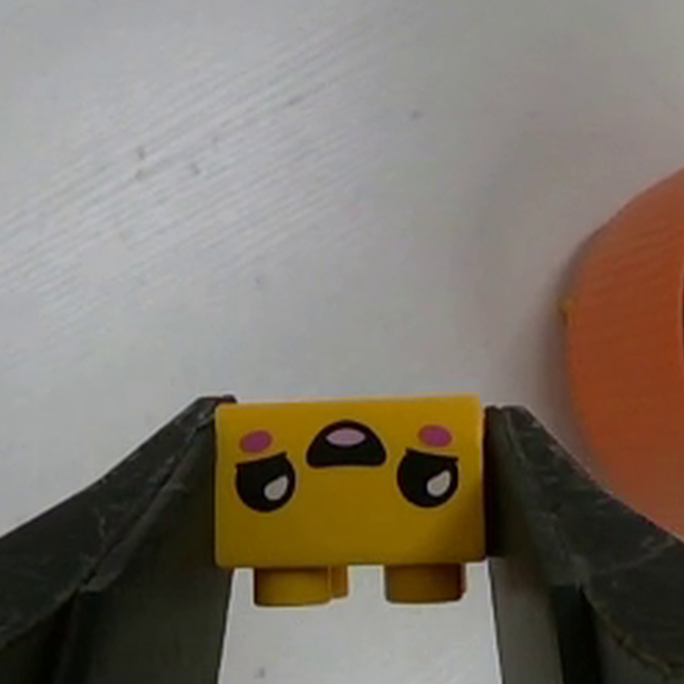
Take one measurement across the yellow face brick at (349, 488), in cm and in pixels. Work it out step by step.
True size ≈ 1.9 cm
Opposite edges: (348, 400), (351, 565)
Apparent size = √((351 - 348)² + (565 - 400)²) = 165 px
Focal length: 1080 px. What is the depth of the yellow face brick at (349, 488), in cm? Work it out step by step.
Distance = focal length × true size / apparent size = 1080 × 1.9 / 165 = 12.4 cm
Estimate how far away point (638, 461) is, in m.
0.352
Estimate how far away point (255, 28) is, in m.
0.385
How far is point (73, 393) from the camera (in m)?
0.348
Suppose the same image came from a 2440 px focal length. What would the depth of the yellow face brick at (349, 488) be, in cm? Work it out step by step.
Distance = focal length × true size / apparent size = 2440 × 1.9 / 165 = 28.1 cm
